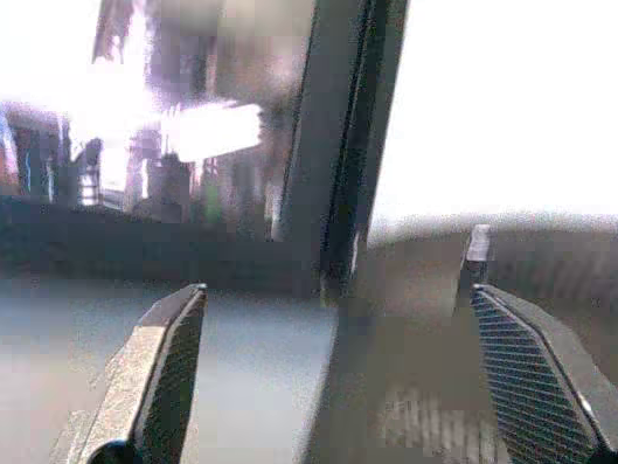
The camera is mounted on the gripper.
> Which of pixel (530, 462) and pixel (580, 270) is the camera farther from?
pixel (580, 270)
> What's the range from the camera to pixel (366, 18) (metres)?
0.608
> From this vantage point, how far off is pixel (312, 124) (metres)?
0.592
> Which is the far one, pixel (606, 289) or pixel (161, 462)?
pixel (606, 289)
> Estimate the distance from the camera to pixel (573, 282). (Unit: metres)
0.272
> Pixel (606, 289) to pixel (366, 18), how far (metres)?
0.473
> What is the direct line distance between pixel (530, 462) and pixel (573, 282) (metres)?
0.215
> distance pixel (312, 124) and pixel (580, 270)
(Unit: metres)
0.386
